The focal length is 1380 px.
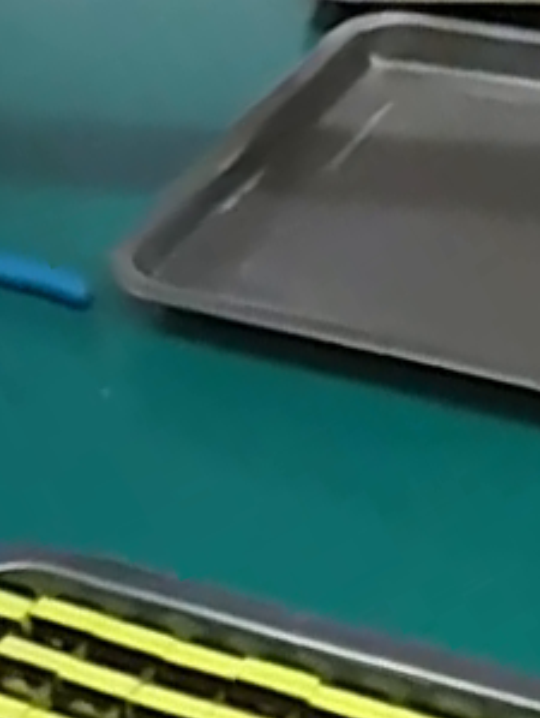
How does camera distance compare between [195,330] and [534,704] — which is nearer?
[534,704]

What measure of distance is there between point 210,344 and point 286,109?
202 millimetres

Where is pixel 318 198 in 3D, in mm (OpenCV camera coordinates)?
(24, -79, 694)

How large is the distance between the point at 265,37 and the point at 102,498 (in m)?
0.78

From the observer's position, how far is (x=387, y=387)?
54.6 cm

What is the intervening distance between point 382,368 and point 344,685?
0.565 feet

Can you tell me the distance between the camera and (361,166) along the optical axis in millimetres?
720

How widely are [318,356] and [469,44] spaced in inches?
12.65

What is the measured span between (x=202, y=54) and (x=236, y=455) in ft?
2.52

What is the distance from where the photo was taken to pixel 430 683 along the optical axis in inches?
16.21

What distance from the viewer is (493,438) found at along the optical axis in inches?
20.47

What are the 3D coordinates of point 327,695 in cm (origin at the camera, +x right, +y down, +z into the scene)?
(1.7, 10.0, 40.2)

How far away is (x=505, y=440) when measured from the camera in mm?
518

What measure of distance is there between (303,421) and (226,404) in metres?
0.04

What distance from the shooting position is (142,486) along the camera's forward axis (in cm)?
55.8

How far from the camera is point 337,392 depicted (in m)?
0.56

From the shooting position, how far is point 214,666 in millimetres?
417

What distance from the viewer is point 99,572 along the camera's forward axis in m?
0.46

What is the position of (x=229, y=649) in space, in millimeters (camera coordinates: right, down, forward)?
(-13, 90, 422)
